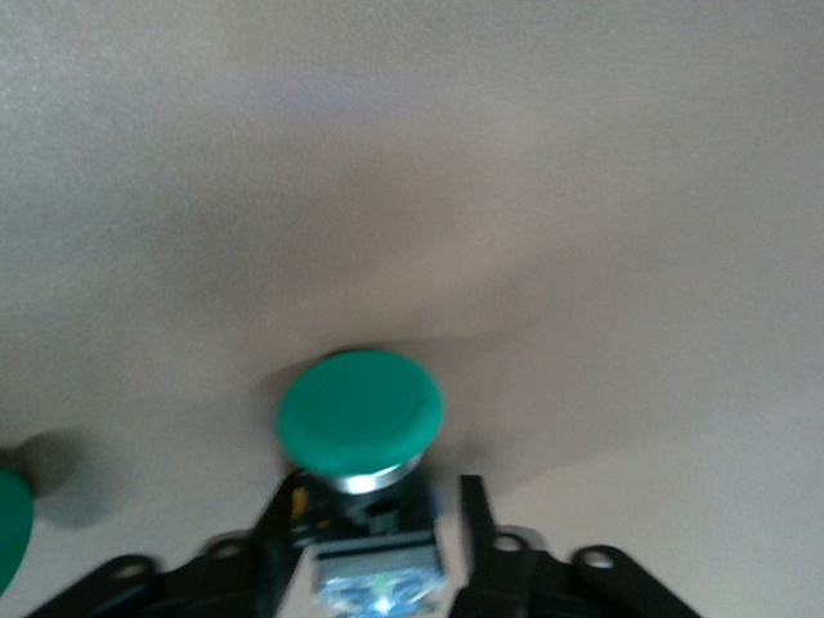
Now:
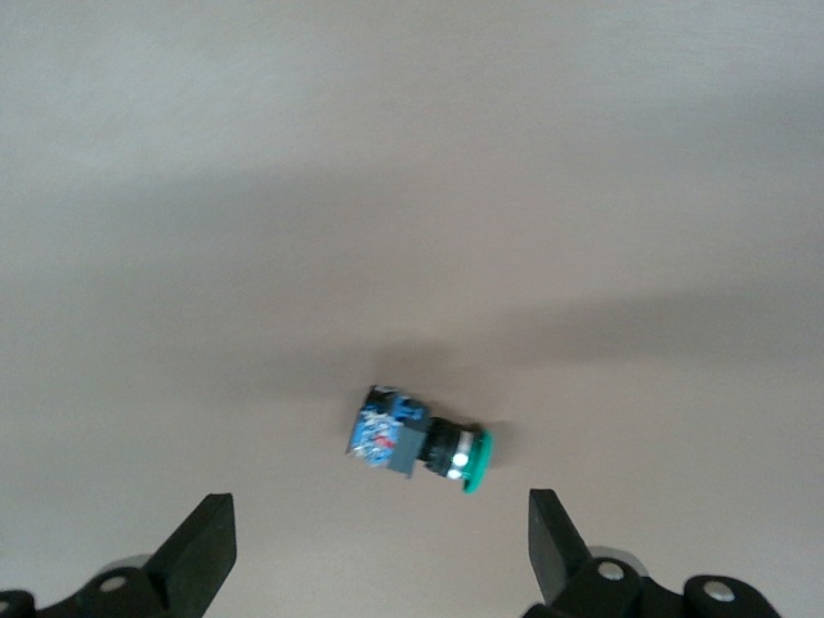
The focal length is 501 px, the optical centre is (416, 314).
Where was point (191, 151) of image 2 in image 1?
out of view
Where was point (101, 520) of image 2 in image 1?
out of view
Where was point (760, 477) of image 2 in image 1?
[602, 381]
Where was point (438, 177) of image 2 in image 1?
out of view
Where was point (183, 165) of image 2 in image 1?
out of view
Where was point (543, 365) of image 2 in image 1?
[32, 285]
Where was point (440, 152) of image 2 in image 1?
out of view
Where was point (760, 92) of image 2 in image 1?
out of view
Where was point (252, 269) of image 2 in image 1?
out of view
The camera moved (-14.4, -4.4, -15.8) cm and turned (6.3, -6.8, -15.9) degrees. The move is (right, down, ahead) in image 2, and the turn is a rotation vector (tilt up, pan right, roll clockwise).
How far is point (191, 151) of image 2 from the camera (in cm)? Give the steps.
Match in image 1: out of view, so can't triangulate
Estimated depth ≈ 25.5 cm
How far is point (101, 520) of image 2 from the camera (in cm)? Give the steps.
Match in image 1: out of view, so can't triangulate
Estimated depth ≈ 36.6 cm
